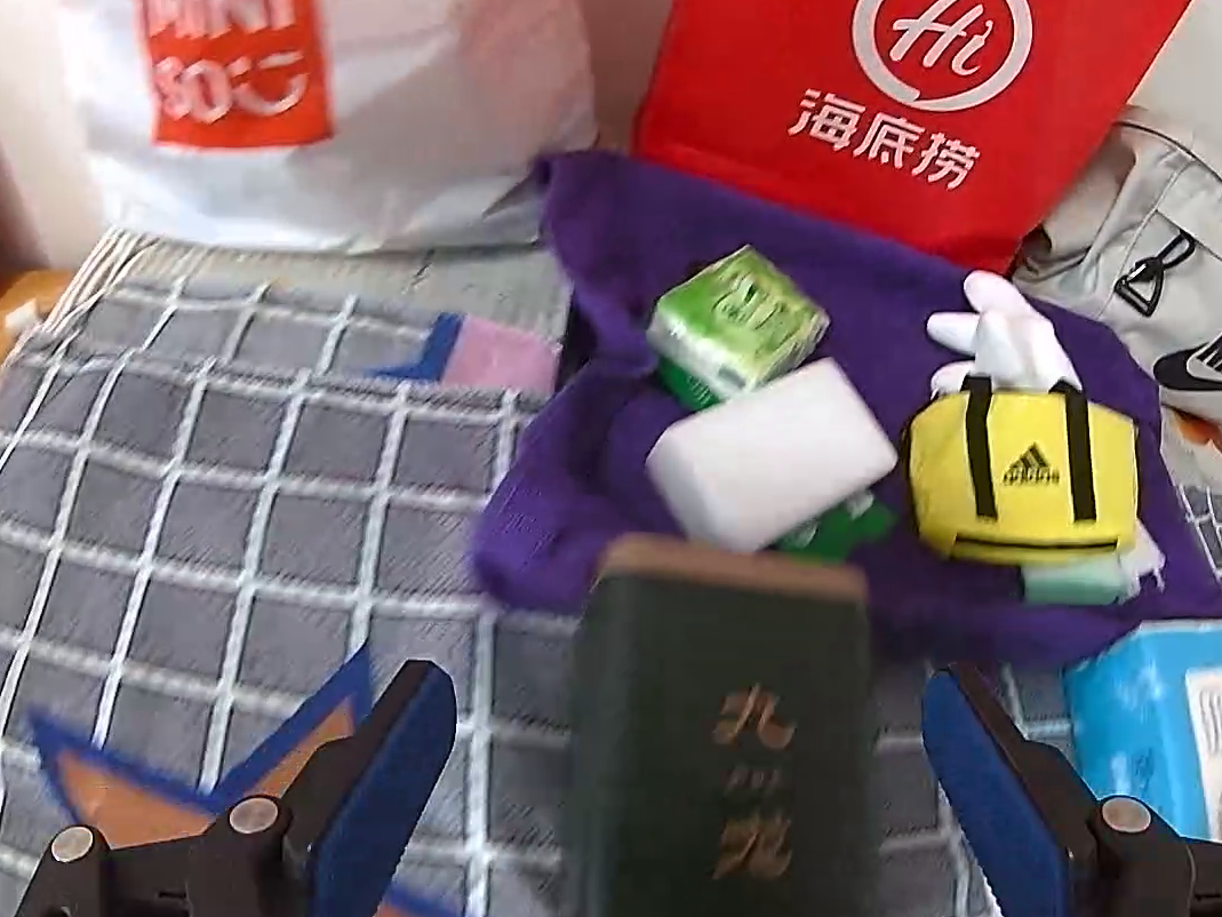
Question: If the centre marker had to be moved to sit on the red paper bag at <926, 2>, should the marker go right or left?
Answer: Right.

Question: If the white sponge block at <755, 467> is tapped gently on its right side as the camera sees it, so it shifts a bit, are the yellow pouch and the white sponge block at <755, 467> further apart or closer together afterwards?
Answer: Further apart.

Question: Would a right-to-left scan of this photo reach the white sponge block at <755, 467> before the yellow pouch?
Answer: No.

